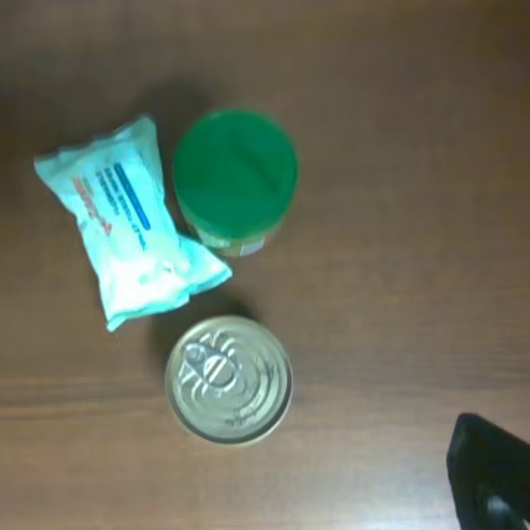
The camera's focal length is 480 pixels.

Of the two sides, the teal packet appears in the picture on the left.
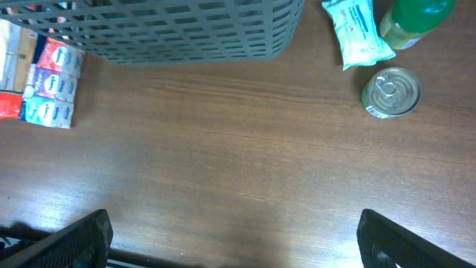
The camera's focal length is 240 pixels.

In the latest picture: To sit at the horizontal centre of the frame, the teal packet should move left.
